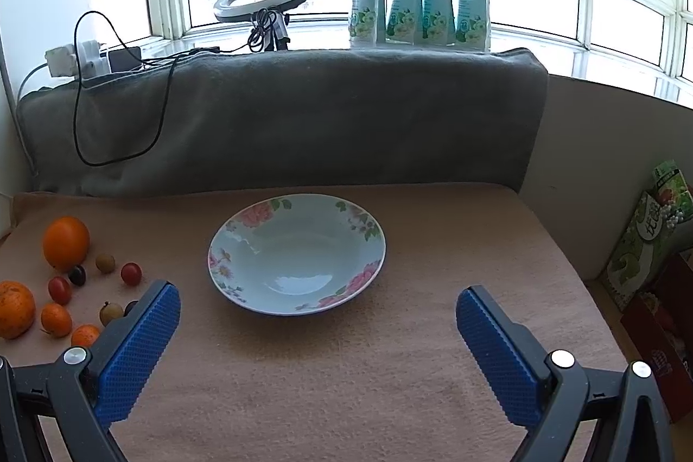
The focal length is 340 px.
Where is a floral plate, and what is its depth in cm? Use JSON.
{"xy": [296, 253], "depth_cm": 36.3}
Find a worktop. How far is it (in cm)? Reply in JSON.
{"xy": [314, 391], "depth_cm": 22.6}
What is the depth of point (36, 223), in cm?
42.7
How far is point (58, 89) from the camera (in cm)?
40.2
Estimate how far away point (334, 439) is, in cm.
18.9
